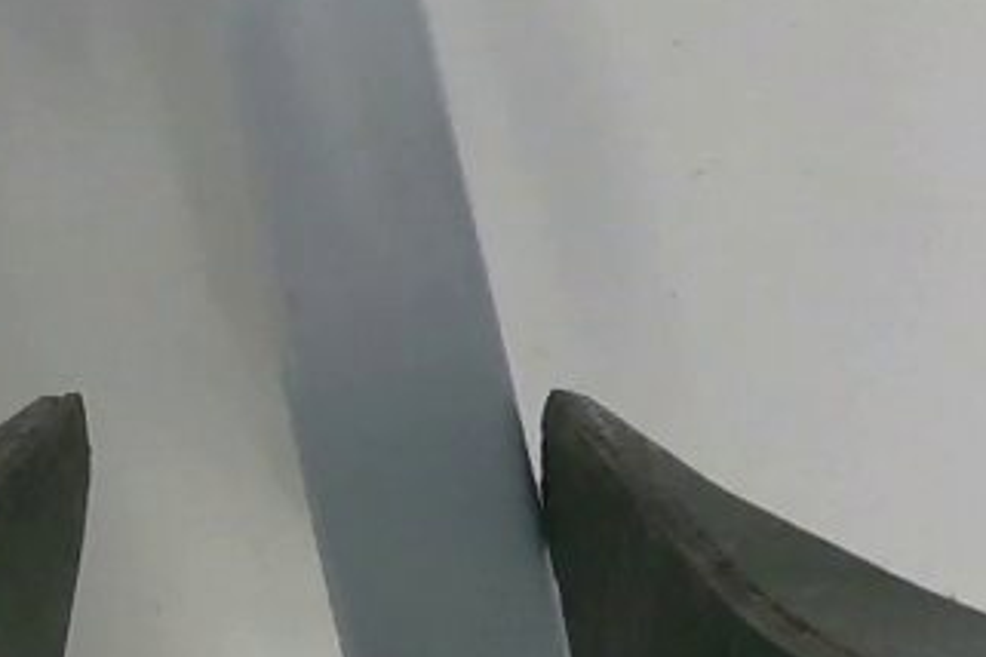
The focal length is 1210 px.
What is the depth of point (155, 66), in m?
0.176
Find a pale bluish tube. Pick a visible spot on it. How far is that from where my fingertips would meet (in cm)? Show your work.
Where the fingertips would meet: pixel (308, 417), depth ≈ 14.9 cm
Pale bluish tube: pixel (397, 366), depth ≈ 14.5 cm
Forward = object depth - fingertip depth = 14.5 - 14.9 = -0.4 cm
Right of the fingertips ≈ 1.1 cm
Down from the fingertips ≈ -0.7 cm
Distance = √(forward² + right² + down²) = √((-0.4)² + 1.1² + (-0.7)²) = 1.4 cm
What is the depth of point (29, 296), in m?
0.179
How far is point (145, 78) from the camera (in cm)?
17.6
